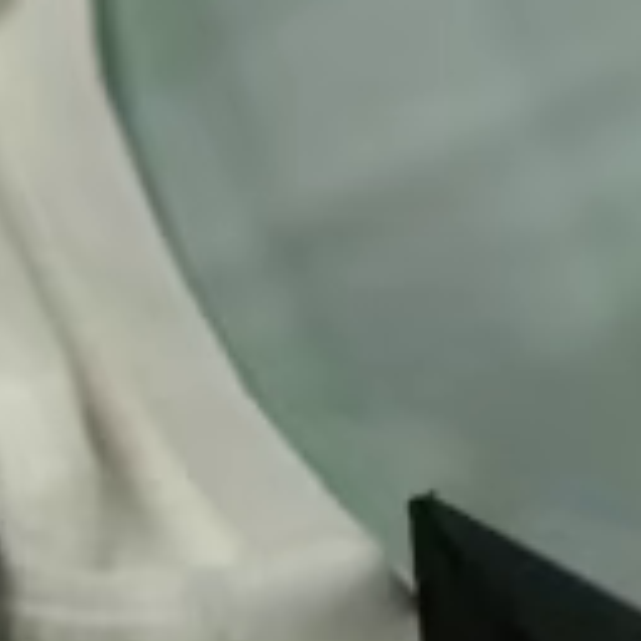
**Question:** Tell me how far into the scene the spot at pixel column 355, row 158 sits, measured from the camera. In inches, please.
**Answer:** 7.2

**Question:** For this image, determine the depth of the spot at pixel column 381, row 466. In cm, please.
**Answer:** 19.0

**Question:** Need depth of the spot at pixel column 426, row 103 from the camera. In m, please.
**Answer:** 0.176

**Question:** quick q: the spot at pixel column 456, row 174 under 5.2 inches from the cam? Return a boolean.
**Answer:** false

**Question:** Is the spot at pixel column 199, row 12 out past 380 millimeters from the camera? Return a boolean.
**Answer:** false

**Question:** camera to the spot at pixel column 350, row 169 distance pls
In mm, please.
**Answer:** 183

